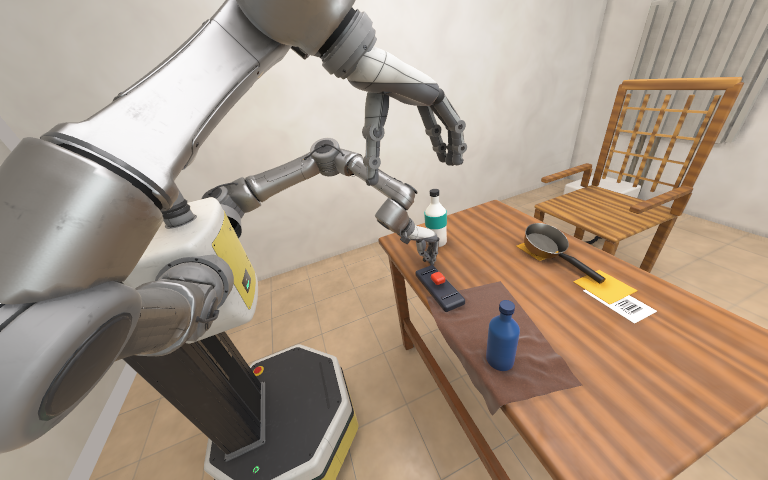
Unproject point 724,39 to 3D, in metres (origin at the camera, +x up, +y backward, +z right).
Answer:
(1.269, -1.707, 2.155)

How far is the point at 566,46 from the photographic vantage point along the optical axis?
226.6 cm

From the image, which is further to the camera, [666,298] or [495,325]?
[666,298]

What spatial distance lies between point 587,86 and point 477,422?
9.924 ft

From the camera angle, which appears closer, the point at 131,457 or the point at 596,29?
the point at 131,457

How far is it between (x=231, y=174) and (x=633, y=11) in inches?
127.72

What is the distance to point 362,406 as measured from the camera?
4.192 feet

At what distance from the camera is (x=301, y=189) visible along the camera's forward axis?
2017mm

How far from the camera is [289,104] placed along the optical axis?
1741 mm

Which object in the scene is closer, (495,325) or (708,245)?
(495,325)

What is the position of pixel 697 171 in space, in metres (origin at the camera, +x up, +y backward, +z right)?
(0.337, -1.328, 1.544)

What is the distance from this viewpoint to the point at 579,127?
8.932 ft

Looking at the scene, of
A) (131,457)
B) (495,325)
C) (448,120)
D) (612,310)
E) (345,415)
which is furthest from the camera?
(131,457)

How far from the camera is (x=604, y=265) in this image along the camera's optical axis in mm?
829

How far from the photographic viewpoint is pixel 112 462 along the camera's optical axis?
123.0 centimetres

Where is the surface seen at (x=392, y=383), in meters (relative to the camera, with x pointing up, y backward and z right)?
(-0.718, -1.350, 0.043)

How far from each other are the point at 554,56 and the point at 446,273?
2472 mm

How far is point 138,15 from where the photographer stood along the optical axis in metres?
1.338

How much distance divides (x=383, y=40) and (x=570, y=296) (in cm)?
185.8

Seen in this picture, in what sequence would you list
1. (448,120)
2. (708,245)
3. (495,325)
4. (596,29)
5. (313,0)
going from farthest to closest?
(596,29) > (708,245) > (495,325) > (448,120) > (313,0)

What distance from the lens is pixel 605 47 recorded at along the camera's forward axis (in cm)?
231.8

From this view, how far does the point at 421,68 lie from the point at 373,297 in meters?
1.665

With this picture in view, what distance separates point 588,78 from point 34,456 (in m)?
4.330
